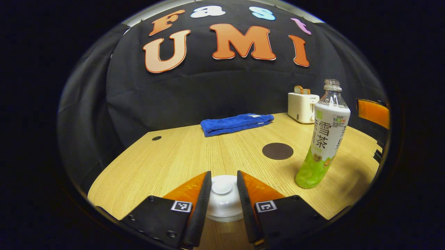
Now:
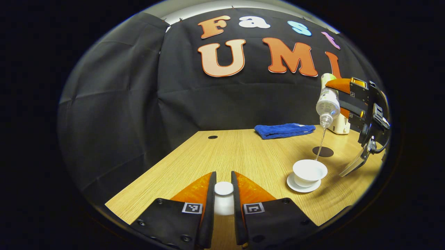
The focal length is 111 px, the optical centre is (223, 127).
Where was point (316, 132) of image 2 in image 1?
[276, 122]
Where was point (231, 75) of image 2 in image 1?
[172, 69]
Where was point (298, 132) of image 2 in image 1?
[250, 125]
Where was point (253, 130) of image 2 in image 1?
[199, 126]
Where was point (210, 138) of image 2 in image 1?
[153, 140]
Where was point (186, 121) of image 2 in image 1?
[136, 122]
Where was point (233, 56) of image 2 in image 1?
[174, 48]
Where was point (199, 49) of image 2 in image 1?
[144, 47]
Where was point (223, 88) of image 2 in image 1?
[163, 84]
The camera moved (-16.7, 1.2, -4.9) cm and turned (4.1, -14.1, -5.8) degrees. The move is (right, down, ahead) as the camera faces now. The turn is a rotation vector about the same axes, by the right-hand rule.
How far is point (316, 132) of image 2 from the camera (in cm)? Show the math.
In image 1: (276, 122)
Lens distortion: too large to triangulate
Depth by eye ≈ 49.3 cm
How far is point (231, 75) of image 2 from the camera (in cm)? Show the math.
In image 1: (172, 69)
Lens distortion: too large to triangulate
Depth by eye ≈ 60.7 cm
